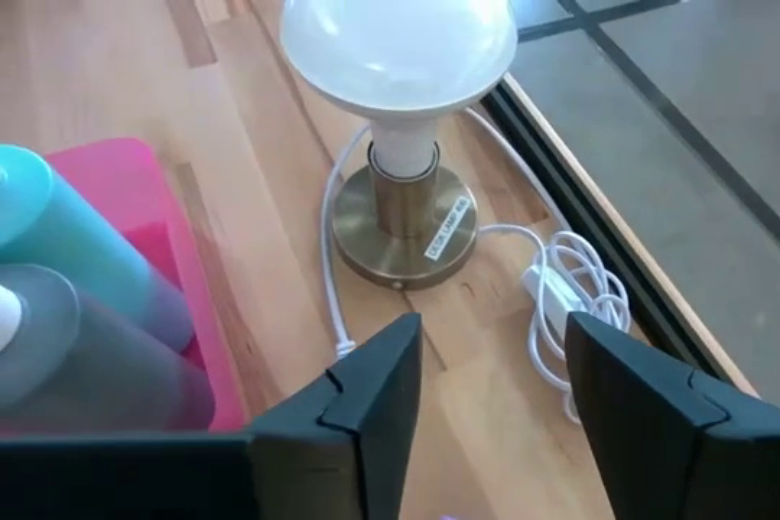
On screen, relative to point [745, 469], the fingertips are higher.
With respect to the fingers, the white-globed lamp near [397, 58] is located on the left.
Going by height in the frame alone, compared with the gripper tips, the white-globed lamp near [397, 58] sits higher.
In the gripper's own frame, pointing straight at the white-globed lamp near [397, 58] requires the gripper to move up.
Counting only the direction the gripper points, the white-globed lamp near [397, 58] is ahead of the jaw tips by 9.0 cm.
